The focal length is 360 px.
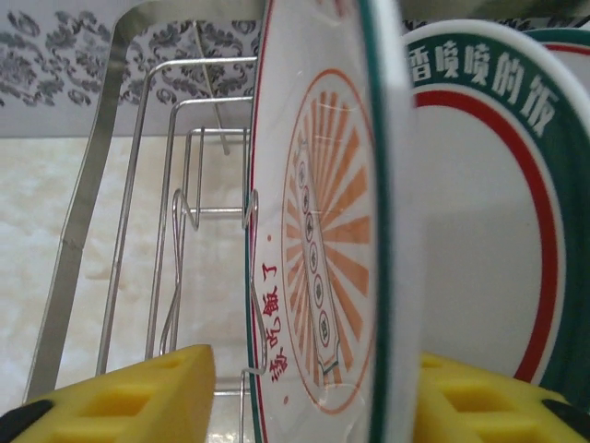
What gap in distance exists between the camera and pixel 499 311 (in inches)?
4.04

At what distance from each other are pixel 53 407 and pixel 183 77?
0.704 ft

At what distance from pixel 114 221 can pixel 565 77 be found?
26.3 centimetres

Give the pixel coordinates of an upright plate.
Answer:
(323, 231)

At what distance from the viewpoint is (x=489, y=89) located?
0.108 m

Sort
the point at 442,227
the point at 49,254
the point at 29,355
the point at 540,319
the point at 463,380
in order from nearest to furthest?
the point at 463,380
the point at 540,319
the point at 442,227
the point at 29,355
the point at 49,254

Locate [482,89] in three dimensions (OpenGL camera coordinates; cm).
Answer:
(5.8, 4.2, -11.1)

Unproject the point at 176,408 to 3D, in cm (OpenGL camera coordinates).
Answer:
(-2.2, -3.4, -6.6)

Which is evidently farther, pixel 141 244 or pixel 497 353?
pixel 141 244

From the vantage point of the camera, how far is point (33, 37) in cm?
20.3

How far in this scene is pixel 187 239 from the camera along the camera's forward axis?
256mm

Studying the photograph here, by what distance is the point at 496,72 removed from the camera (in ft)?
0.342

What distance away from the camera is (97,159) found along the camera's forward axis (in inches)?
6.14

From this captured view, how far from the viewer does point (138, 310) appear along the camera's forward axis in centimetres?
23.8

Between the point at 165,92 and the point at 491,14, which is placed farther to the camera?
the point at 165,92

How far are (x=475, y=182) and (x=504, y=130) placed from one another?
1.8 centimetres

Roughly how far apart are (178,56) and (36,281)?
17.7 cm

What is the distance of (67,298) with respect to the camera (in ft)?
0.446
